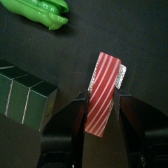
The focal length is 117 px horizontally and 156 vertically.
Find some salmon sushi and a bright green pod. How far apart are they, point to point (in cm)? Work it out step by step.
Salmon sushi: pixel (103, 93), depth ~ 13.9 cm
Bright green pod: pixel (37, 6), depth ~ 12.9 cm
Offset in the image plane ~ 10.5 cm
Depth offset = 13.9 - 12.9 = 1.0 cm
Total distance = sqrt(offset in the image plane**2 + depth offset**2) = sqrt(10.5**2 + 1.0**2) = 10.5 cm
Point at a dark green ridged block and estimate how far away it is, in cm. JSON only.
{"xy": [26, 93], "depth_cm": 13.2}
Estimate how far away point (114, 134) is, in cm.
17.1
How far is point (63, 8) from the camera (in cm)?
13.4
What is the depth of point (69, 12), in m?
0.15
